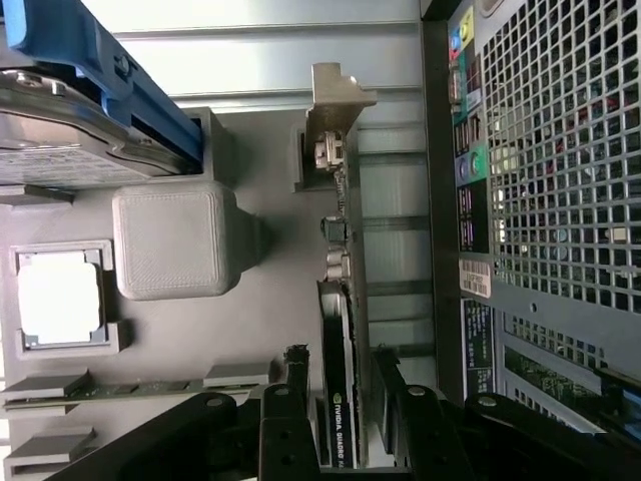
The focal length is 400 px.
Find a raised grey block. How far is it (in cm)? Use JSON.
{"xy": [171, 242], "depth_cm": 9.5}
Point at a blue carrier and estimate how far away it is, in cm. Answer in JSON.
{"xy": [95, 60], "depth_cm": 9.2}
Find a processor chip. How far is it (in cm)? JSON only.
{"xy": [60, 299], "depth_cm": 21.8}
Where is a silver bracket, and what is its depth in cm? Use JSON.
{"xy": [336, 100], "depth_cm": 11.7}
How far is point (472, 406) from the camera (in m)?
0.100
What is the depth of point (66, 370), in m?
0.230
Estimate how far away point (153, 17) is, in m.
0.238
